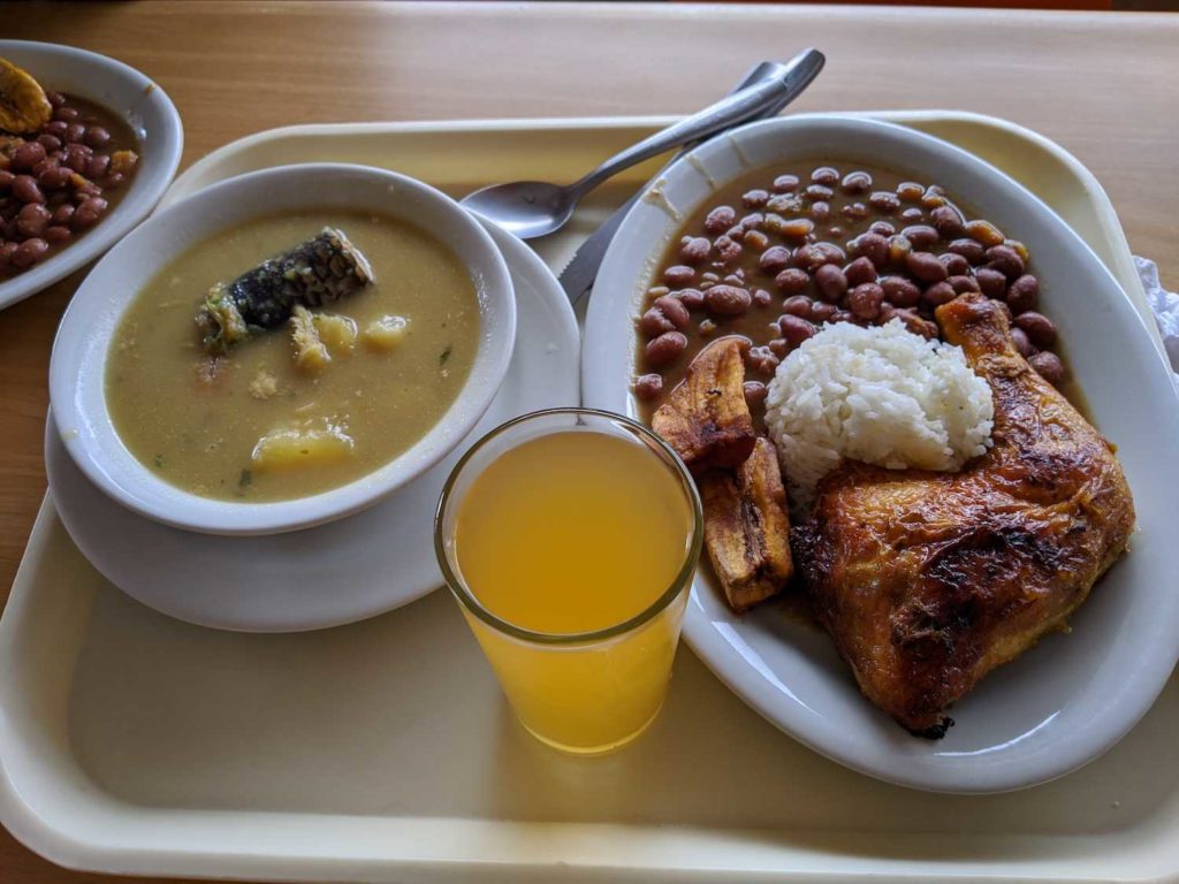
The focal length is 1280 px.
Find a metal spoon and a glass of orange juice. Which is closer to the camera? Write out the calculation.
Metal spoon: at (561, 202), depth ~ 57.9 cm
Glass of orange juice: at (573, 569), depth ~ 38.9 cm
Comparison: 38.9 < 57.9
Answer: glass of orange juice
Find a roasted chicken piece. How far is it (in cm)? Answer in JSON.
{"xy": [966, 539], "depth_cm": 41.5}
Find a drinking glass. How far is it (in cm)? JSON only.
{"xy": [576, 663], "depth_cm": 36.5}
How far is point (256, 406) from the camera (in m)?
0.45
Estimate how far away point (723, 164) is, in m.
0.57
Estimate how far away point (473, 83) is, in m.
0.69
